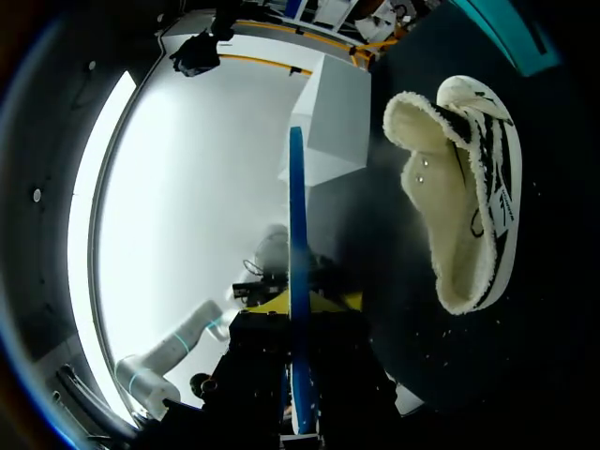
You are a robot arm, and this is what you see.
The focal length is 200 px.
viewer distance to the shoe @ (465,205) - 15.1 cm.
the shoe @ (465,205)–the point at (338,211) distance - 36.4 cm.
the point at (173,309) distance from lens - 131.4 cm.
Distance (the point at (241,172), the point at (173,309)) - 130.1 cm.
